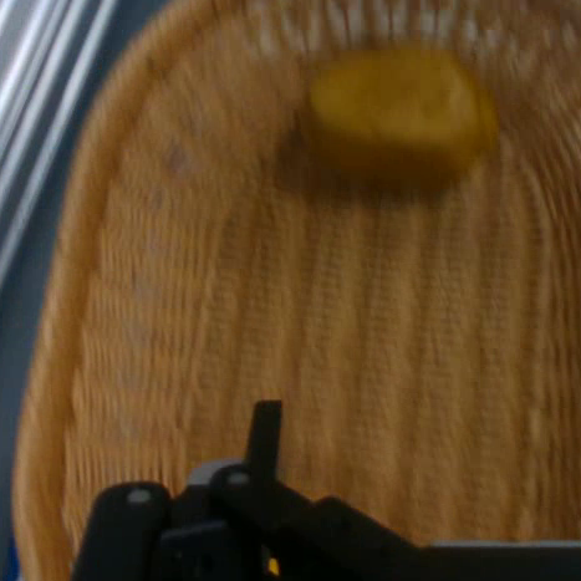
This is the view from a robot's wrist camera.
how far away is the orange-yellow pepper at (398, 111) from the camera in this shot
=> 34.4 cm
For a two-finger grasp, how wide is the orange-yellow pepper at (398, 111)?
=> 8.7 cm
